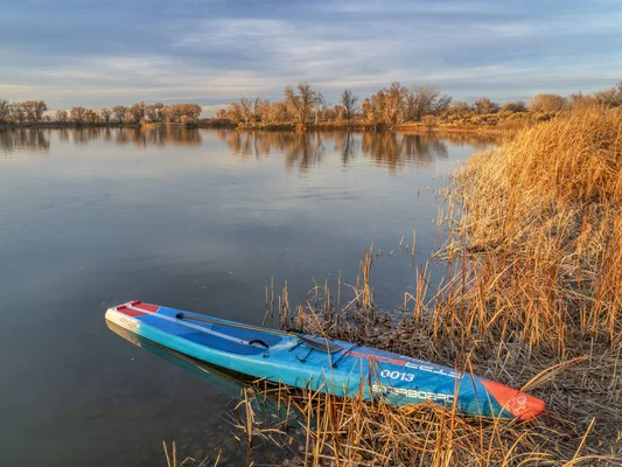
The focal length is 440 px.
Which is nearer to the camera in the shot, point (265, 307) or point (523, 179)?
point (265, 307)

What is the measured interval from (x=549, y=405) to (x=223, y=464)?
2.96 meters

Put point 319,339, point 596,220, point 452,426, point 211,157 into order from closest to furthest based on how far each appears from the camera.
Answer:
point 452,426, point 319,339, point 596,220, point 211,157

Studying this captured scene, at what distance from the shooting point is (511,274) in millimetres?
6254

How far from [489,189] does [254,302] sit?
8.67m

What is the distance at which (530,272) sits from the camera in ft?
18.1

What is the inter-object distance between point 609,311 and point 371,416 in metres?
3.30

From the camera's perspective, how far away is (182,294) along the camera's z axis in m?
7.43

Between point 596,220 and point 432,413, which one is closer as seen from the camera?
point 432,413

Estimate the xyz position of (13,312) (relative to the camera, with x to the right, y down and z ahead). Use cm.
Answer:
(-468, 124, 677)

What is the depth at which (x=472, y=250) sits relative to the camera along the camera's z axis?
935cm

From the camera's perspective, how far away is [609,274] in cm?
540

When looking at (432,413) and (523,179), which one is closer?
(432,413)

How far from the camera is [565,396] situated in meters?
4.20

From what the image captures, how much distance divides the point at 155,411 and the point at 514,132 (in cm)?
1971

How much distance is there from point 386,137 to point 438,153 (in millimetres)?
22466

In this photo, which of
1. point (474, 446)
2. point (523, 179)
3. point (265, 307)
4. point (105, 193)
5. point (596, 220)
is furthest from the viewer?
point (105, 193)

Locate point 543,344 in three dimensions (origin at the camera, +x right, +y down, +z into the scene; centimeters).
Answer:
(267, 128, 517)

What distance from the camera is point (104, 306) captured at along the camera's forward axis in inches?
277

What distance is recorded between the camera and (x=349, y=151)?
3609cm

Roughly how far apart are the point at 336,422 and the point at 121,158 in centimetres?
2844

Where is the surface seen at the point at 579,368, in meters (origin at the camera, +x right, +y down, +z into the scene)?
(2.77, 1.39, 4.65)

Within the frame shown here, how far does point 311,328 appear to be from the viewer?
5945 millimetres
